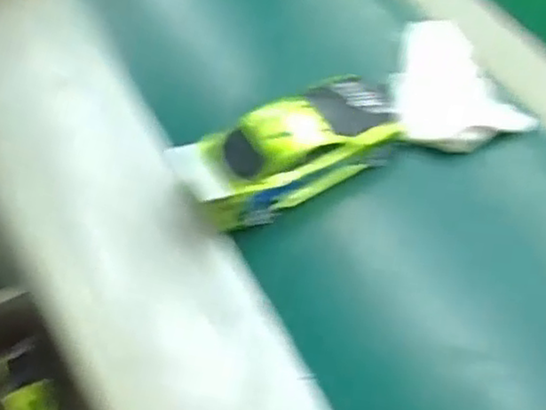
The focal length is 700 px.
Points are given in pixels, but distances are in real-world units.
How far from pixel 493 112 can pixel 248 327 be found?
0.635 feet

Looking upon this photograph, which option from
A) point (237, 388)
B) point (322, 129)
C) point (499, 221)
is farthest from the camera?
point (499, 221)

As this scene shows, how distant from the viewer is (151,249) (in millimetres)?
371

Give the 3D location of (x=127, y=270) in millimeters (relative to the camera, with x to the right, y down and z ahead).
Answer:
(-76, 34, 367)

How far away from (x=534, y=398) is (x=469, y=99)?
0.767ft

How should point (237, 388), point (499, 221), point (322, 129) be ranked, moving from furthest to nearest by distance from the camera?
point (499, 221) → point (322, 129) → point (237, 388)

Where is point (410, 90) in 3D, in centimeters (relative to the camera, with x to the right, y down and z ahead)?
(8.4, -7.0, 43.1)

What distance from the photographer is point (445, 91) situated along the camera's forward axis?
430mm

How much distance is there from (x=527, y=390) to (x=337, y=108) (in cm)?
27.1

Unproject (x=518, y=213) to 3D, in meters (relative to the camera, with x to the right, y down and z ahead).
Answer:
(0.157, 0.006, 0.453)

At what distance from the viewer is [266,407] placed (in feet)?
1.092

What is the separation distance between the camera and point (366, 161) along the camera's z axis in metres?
0.403

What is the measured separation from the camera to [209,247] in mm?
374

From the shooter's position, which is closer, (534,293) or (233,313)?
(233,313)

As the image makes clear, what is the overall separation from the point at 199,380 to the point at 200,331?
0.97 inches

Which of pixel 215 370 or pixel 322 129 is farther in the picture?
pixel 322 129

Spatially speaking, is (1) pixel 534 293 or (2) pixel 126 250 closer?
(2) pixel 126 250

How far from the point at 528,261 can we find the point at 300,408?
8.68 inches

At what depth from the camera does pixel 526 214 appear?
45.2 cm

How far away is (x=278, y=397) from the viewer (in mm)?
335

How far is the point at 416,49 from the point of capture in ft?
1.498

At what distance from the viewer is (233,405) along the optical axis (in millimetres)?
335

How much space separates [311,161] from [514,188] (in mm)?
144
